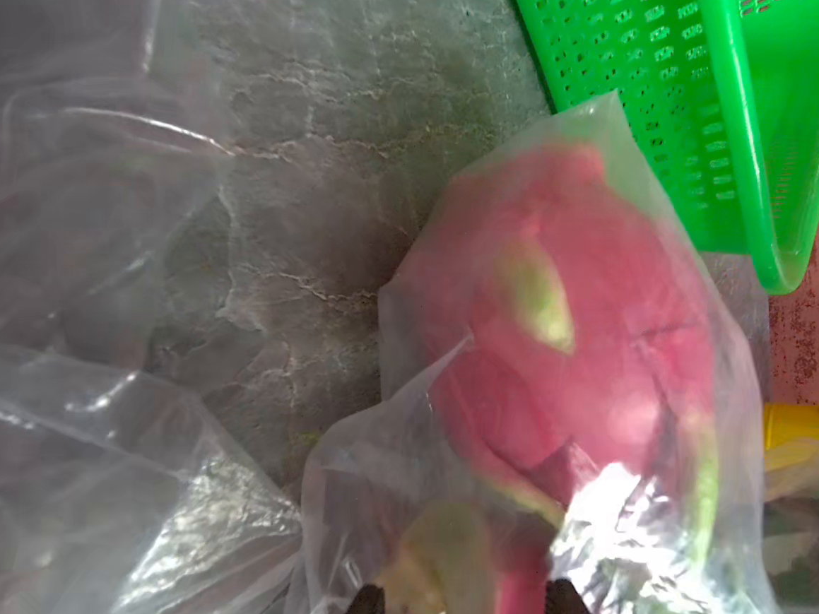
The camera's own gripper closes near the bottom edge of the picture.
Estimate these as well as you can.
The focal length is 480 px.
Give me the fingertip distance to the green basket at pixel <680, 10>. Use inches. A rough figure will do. Close to 8 inches.
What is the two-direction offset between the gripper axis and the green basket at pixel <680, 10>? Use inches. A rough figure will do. You'd move 3 inches to the right and 4 inches up.
